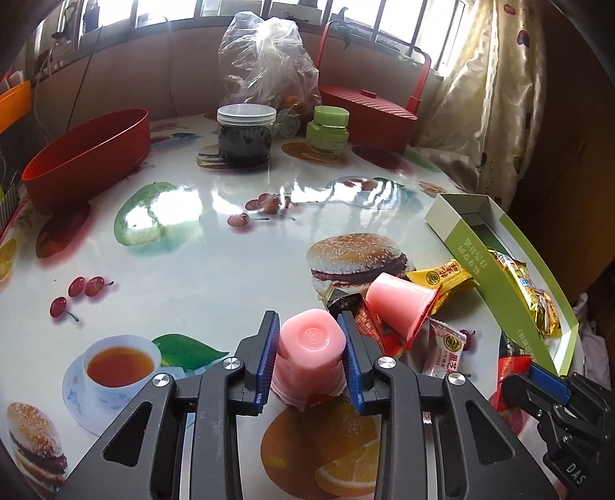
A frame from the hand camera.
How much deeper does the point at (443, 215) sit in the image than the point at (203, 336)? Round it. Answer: ~0.09 m
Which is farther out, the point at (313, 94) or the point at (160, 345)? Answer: the point at (313, 94)
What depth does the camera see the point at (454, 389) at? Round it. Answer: ~0.06 m
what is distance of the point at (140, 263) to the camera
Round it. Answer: ~0.14 m
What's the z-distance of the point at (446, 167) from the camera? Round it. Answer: ~0.54 m
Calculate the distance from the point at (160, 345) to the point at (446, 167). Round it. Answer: ~0.72 m
